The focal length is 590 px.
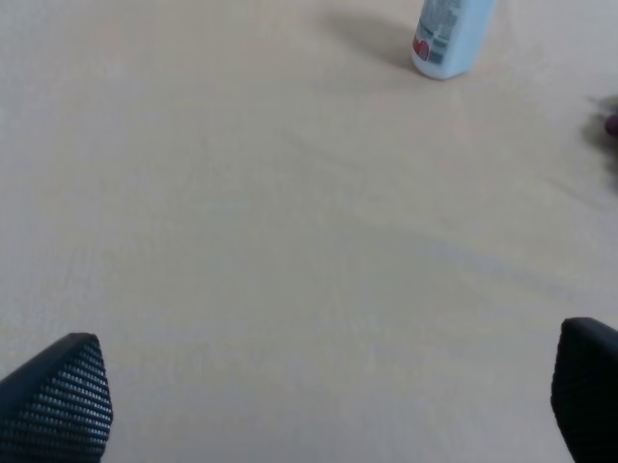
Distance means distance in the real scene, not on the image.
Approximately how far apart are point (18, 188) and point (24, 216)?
0.026 metres

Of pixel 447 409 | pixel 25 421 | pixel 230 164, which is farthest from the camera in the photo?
pixel 230 164

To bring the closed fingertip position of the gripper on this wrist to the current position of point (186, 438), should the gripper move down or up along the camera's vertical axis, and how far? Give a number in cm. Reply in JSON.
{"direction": "down", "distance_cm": 9.3}

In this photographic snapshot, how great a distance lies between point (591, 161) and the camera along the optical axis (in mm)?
487

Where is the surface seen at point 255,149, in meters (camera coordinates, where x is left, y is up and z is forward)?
(0.045, 0.067, 0.470)

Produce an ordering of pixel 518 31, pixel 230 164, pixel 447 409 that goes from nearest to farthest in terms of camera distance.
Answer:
pixel 447 409
pixel 230 164
pixel 518 31

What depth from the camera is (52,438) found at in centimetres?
9.4

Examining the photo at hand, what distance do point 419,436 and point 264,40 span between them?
0.368 metres

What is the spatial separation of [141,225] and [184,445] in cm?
15.9

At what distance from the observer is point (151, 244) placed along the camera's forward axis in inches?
16.39

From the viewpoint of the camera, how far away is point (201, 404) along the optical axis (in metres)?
0.358

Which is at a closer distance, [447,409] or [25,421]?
[25,421]

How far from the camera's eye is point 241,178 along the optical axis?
1.488 feet

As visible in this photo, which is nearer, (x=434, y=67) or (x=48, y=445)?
(x=48, y=445)

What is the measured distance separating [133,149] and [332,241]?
173mm

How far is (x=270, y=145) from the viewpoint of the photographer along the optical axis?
1.555 feet

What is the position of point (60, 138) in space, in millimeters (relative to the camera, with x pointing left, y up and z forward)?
(196, 73, 462)

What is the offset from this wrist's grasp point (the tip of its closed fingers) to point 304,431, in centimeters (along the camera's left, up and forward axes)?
(0.8, -9.1, 23.3)

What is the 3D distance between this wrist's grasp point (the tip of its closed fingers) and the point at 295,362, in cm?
26.2

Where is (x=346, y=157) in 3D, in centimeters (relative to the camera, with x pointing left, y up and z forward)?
(-2.8, 6.0, 47.2)

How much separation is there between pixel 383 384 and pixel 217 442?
0.107m

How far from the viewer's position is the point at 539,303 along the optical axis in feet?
1.353

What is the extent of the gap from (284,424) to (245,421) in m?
0.023

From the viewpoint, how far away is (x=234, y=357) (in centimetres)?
37.5

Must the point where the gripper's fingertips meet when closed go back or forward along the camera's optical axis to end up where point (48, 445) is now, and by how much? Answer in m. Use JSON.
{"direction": "back", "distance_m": 0.027}

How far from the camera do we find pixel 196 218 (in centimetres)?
43.1

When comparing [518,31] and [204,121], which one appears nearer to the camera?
[204,121]
